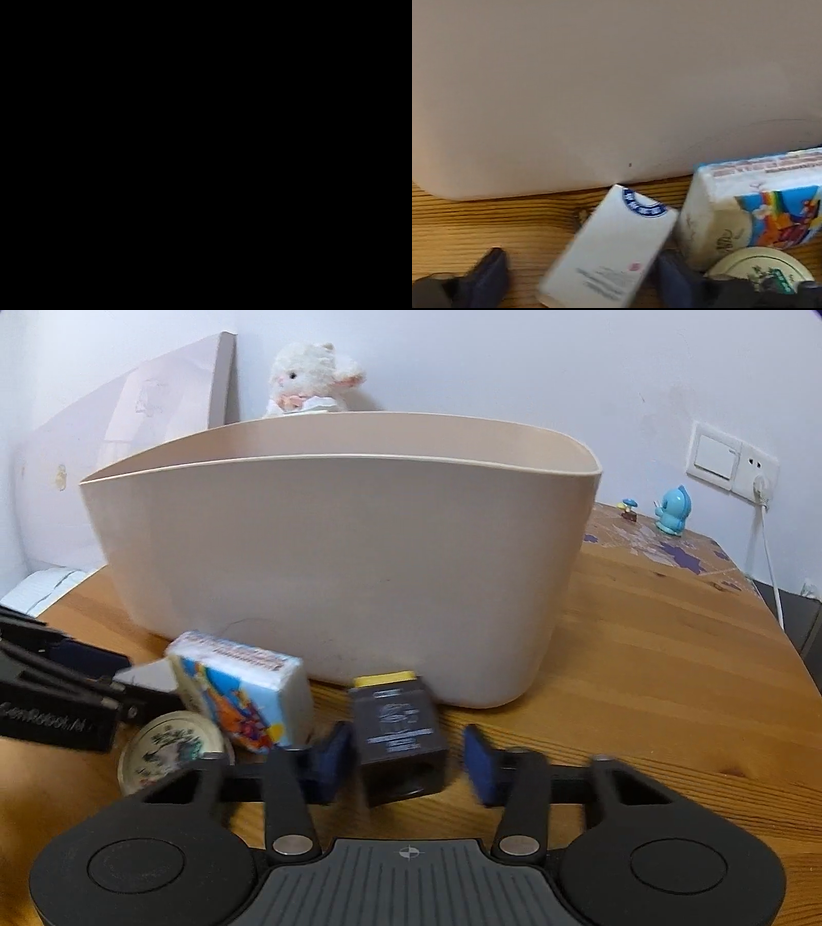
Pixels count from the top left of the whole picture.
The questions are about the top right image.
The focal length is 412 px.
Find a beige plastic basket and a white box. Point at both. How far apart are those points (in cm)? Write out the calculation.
Beige plastic basket: at (638, 65), depth ≈ 12.4 cm
White box: at (608, 268), depth ≈ 14.5 cm
Difference in the image plane ≈ 6.9 cm
Depth difference = 14.5 − 12.4 = 2.1 cm
Straight-line distance = √(difference in the image plane² + depth difference²) = √(6.9² + 2.1²) = 7.2 cm
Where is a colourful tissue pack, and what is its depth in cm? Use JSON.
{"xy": [770, 203], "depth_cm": 13.9}
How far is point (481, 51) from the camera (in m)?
0.111
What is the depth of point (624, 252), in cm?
14.8
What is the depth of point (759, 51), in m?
0.127
